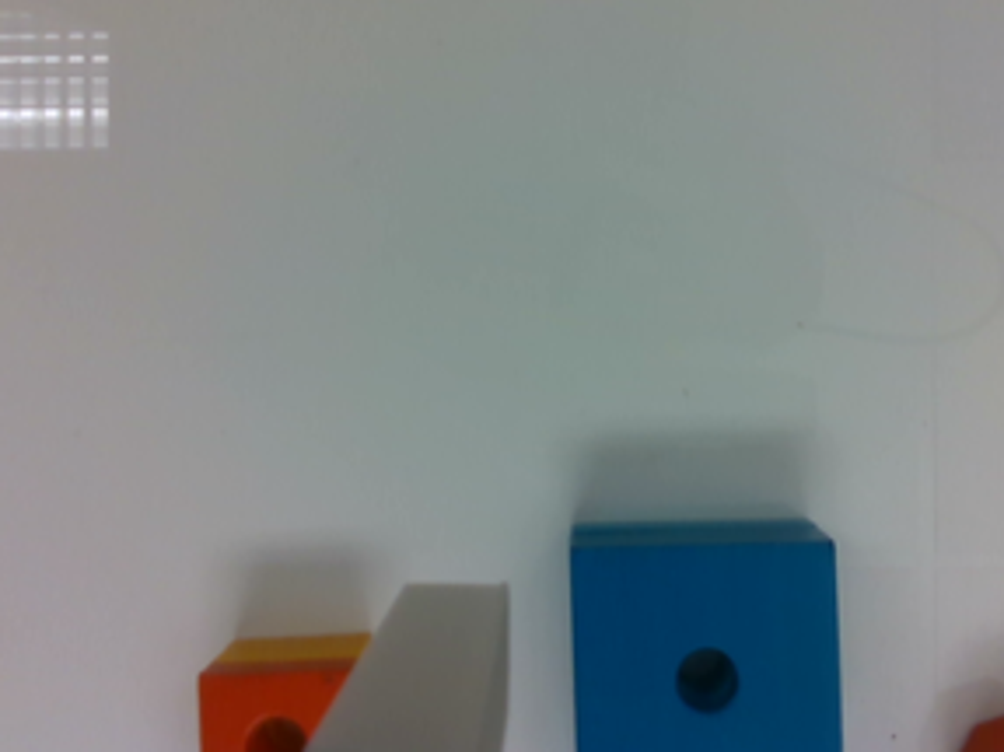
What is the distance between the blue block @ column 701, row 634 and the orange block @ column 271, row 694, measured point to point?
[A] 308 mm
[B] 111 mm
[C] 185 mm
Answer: [B]
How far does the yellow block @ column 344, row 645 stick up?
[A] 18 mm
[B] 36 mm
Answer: [A]
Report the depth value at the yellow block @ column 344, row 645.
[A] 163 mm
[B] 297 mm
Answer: [B]
